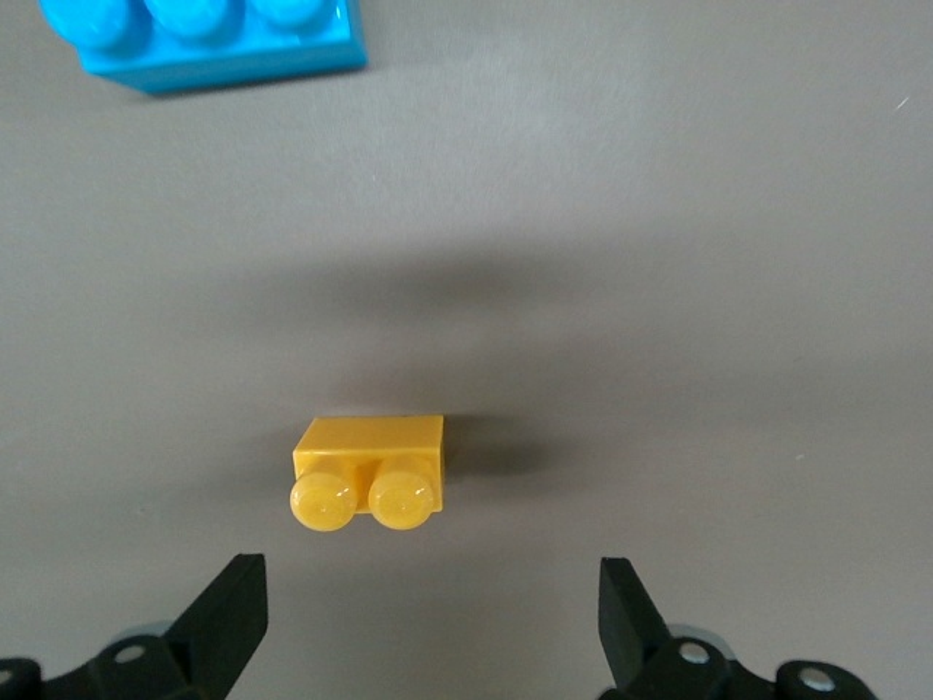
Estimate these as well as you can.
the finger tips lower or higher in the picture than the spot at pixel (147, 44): lower
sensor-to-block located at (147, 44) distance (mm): 190
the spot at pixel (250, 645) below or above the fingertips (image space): below
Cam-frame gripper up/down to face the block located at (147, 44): up
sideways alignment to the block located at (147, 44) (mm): 100 to the left
